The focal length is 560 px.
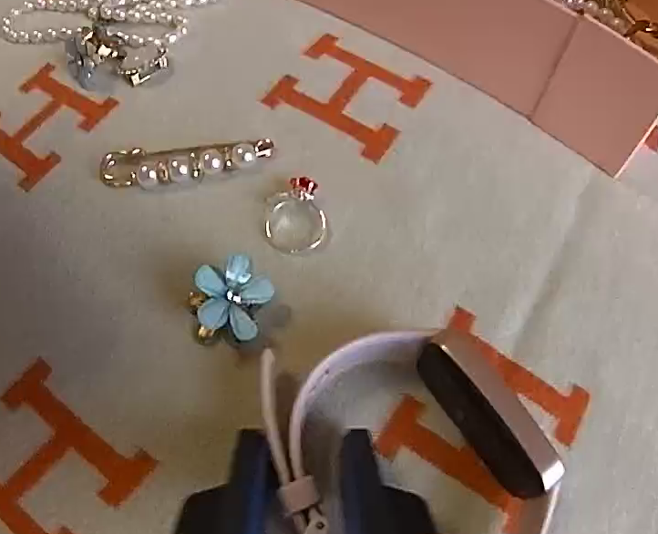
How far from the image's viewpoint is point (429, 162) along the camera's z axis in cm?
17.0

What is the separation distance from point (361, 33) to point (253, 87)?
0.050 meters

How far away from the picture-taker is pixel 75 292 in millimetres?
143

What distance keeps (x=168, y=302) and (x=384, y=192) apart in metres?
0.069

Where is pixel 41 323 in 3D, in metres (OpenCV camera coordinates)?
(-0.079, 0.015, 0.138)

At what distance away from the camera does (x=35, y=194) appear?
6.21 inches

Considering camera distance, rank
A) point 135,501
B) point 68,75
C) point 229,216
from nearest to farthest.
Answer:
point 135,501 → point 229,216 → point 68,75

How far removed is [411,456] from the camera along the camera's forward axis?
0.128 m

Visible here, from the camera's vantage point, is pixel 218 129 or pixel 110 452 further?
pixel 218 129

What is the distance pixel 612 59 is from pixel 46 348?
7.11 inches

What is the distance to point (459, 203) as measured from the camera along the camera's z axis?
163 millimetres

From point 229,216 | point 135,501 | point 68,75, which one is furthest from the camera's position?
point 68,75

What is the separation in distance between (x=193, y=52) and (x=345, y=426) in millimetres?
142

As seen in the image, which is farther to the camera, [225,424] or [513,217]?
[513,217]

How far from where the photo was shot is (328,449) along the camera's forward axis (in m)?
0.127

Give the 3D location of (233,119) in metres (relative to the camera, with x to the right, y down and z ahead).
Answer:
(-0.030, -0.048, 0.174)

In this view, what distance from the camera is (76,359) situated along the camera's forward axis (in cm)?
13.4

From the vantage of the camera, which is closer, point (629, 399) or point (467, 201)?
point (629, 399)

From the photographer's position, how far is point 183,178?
0.523 ft

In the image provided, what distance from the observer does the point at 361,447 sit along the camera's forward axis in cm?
10.9

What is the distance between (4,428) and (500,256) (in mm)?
145

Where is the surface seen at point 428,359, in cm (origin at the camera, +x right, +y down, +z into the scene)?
(2.3, 2.1, 12.5)

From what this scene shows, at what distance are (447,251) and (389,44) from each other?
9.0 centimetres
